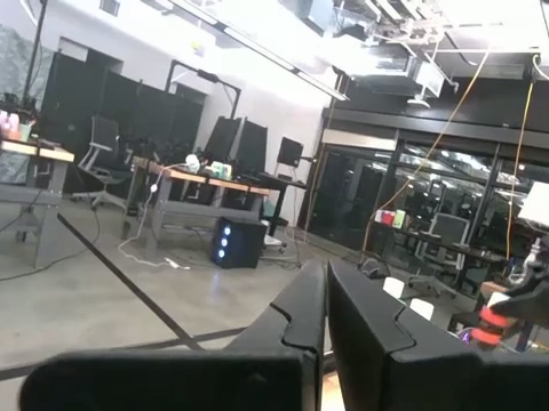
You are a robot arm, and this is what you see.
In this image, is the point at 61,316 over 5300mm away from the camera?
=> No.
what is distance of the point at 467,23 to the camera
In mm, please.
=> 3454mm.
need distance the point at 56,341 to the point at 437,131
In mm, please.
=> 4546mm.
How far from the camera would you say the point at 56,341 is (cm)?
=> 191.7cm.
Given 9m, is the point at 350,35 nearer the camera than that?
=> Yes.
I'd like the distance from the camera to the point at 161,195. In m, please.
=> 3.427m.
